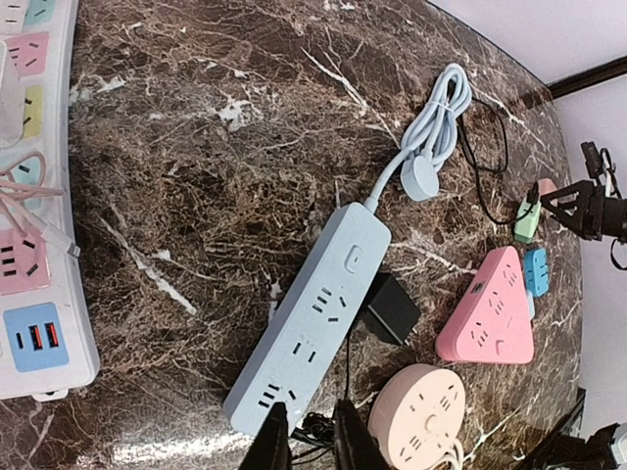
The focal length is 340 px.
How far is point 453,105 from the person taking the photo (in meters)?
0.33

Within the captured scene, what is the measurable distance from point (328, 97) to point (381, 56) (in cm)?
9.9

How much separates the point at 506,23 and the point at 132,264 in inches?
25.05

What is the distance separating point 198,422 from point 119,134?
0.20 meters

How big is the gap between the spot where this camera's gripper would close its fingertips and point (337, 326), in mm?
126

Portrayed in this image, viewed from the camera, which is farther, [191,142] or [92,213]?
[191,142]

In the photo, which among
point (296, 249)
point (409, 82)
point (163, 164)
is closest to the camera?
point (163, 164)

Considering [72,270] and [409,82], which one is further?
[409,82]

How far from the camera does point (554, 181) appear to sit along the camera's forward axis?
496mm

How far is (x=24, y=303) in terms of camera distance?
130 millimetres

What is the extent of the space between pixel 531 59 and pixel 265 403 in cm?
75.4

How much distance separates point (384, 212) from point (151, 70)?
0.22 metres

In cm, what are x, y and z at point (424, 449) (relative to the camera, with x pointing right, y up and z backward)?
(10.6, -19.0, -24.4)

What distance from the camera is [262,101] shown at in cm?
24.0

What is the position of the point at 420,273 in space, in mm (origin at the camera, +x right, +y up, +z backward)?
(106, -34, -296)

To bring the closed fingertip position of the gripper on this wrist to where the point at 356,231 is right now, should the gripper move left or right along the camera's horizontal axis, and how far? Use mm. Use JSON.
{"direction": "right", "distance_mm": 33}

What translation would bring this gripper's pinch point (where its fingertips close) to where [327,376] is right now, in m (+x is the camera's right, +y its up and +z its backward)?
(0.015, -0.053, -0.148)

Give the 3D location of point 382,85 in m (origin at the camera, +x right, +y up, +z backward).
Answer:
(0.076, 0.148, -0.302)

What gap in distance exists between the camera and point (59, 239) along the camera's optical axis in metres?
0.14

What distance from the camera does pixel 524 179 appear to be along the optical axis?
1.396 feet

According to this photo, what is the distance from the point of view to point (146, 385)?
181 millimetres

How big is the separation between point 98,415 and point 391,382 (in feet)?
0.74

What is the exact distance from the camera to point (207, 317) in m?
0.21

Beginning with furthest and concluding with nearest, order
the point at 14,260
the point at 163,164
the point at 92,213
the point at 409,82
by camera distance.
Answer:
the point at 409,82 → the point at 163,164 → the point at 92,213 → the point at 14,260

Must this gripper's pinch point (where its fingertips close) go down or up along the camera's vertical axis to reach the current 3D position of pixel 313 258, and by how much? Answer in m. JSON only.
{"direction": "up", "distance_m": 0.039}

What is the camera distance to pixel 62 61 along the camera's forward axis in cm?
14.9

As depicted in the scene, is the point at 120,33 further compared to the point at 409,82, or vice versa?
the point at 409,82
